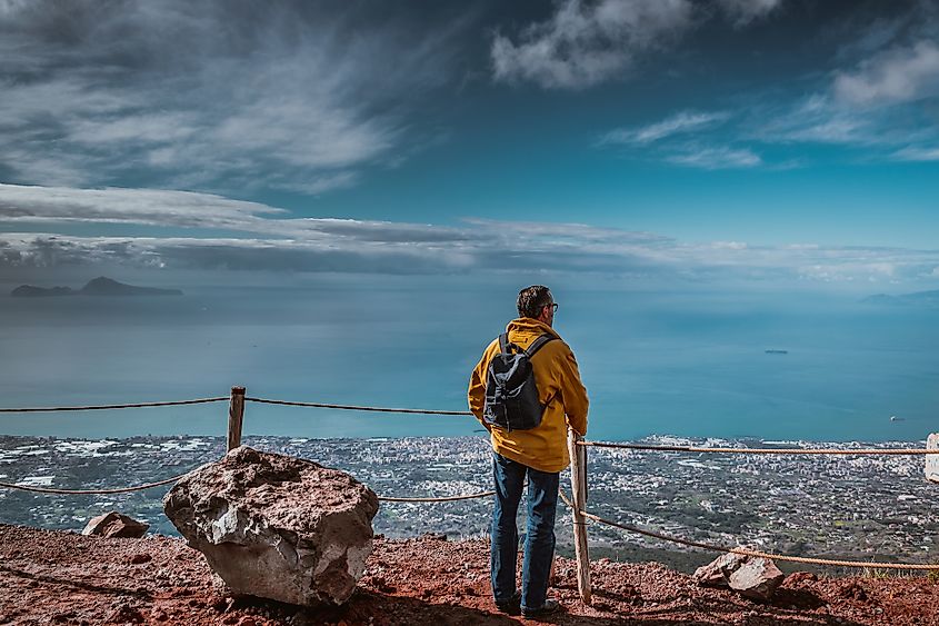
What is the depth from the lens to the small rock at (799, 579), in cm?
557.0
